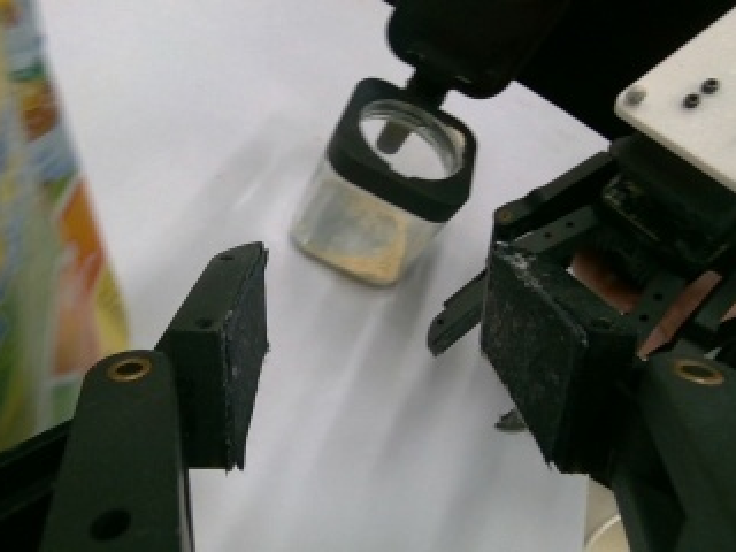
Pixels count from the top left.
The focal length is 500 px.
Which of the two, the spot at [325, 500] or the spot at [723, 196], is further from the camera?
1) the spot at [325, 500]
2) the spot at [723, 196]
-> 1
Which of the two, the spot at [106, 210] or the spot at [123, 412], is further from the camera?
1) the spot at [123, 412]
2) the spot at [106, 210]
-> 2
Which of the two, the spot at [417, 127] or the spot at [221, 422], is further from the camera?
1) the spot at [417, 127]
2) the spot at [221, 422]
-> 1
How far from the spot at [201, 449] is the spot at [106, 210]?
1) 22.1 cm
2) 45.6 cm
-> 1
how far away is the spot at [201, 449] from the camera in this shot
1) 4.0 cm
2) 14.2 cm
3) 2.1 cm
4) 7.5 cm
-> 4
